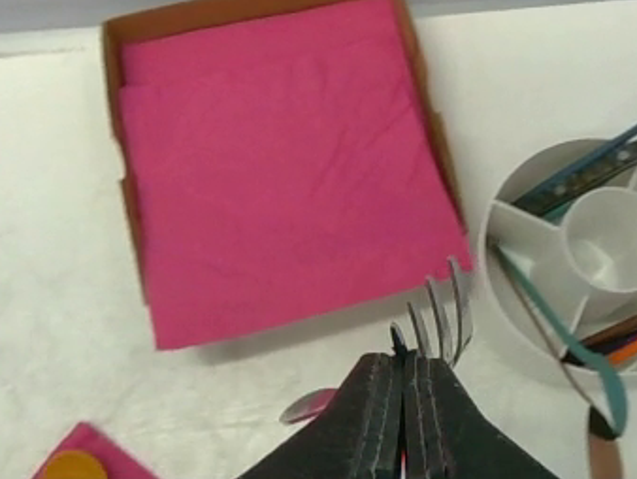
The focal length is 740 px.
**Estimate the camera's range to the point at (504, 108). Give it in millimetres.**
approx. 562 mm

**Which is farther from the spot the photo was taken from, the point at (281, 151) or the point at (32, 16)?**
the point at (32, 16)

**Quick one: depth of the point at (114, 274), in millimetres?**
approx. 543 mm

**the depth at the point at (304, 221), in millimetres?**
approx. 496 mm

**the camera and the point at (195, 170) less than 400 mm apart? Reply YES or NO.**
NO

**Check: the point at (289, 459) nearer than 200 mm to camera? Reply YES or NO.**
YES

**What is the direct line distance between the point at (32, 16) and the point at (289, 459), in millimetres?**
approx. 589 mm

